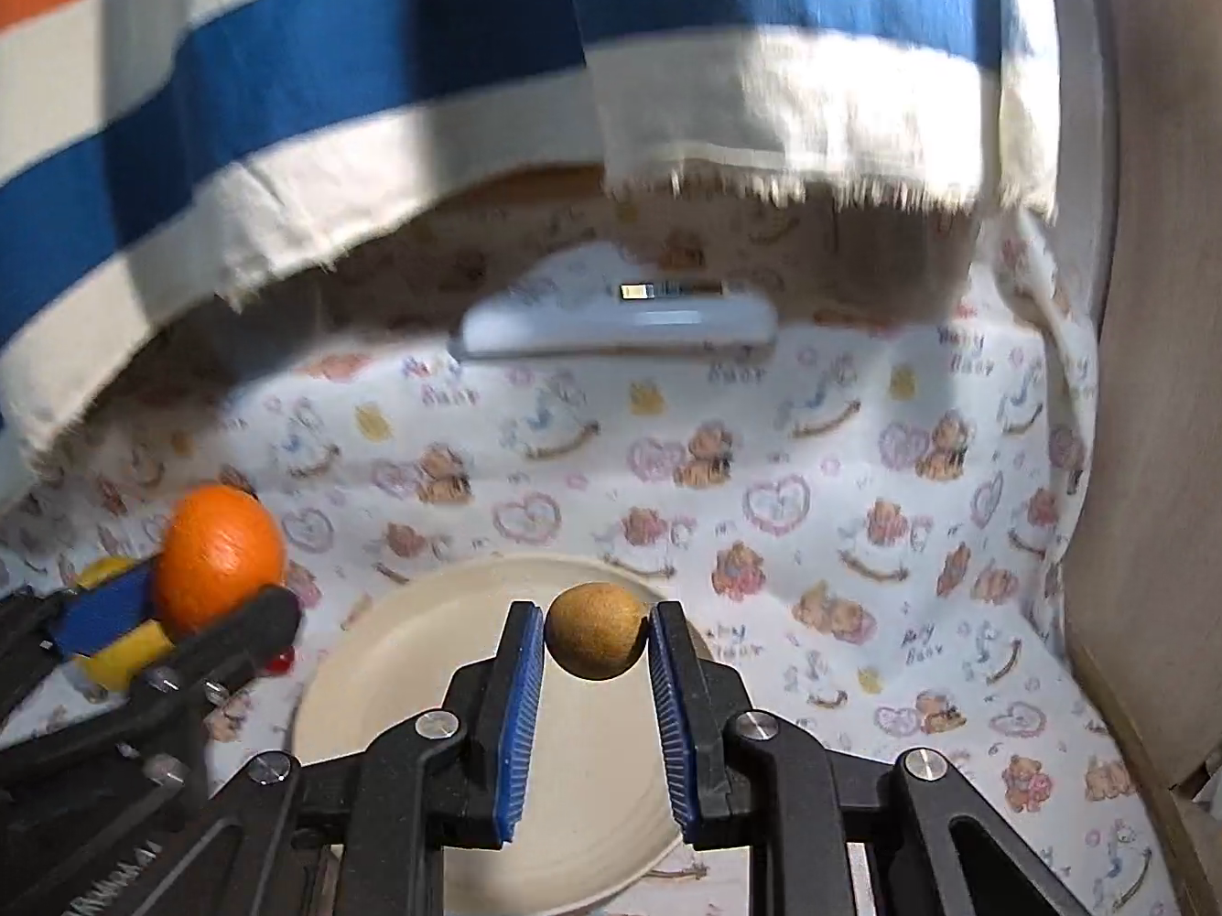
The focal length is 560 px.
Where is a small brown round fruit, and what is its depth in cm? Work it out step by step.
Location: (592, 625)
Opposite edges: (588, 679), (601, 583)
Size in pixels = sqrt((601 - 588)**2 + (679 - 583)**2) = 97 px
Actual size ~ 2.2 cm
Depth = focal length * actual size / size in pixels = 560 * 2.2 / 97 = 12.7 cm
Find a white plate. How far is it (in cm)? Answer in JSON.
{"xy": [597, 824], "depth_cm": 19.4}
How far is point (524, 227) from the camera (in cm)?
33.1
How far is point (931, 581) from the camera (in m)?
0.26
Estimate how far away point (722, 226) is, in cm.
32.3
